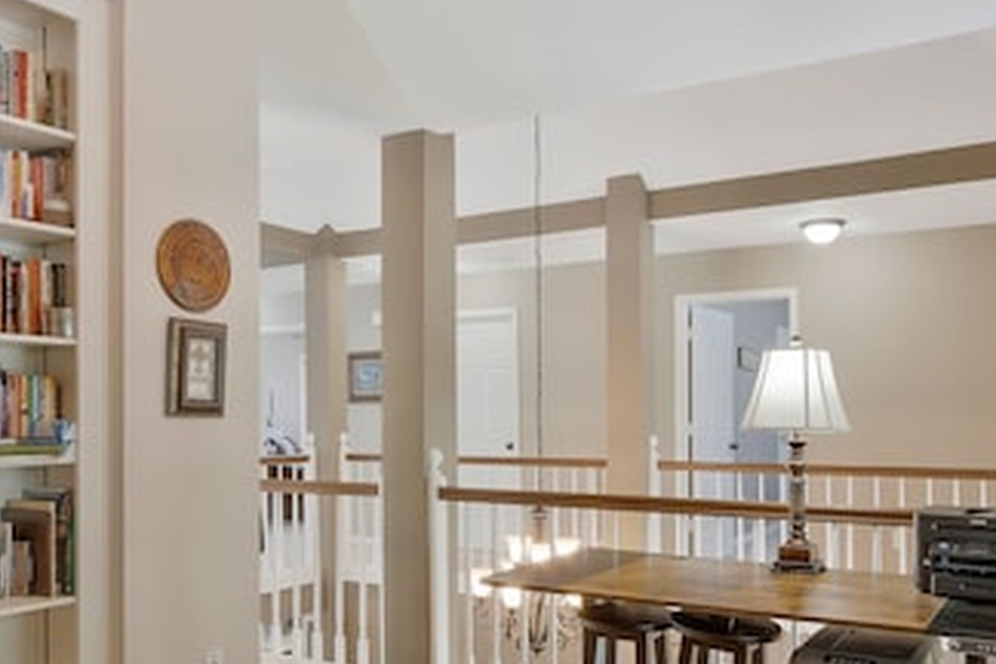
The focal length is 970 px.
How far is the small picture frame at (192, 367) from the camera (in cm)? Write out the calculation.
Edges: (197, 320), (194, 416)
Real span ≈ 30.1 cm
Apparent span = √((197 - 194)² + (416 - 320)²) = 96 px
Depth = focal length × real span / apparent span = 970 × 30.1 / 96 = 304.1 cm
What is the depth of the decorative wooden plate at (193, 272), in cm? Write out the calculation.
Edges: (193, 218), (193, 314)
Real span ≈ 30.0 cm
Apparent span = 314 - 218 = 96 px
Depth = focal length × real span / apparent span = 970 × 30.0 / 96 = 303.1 cm
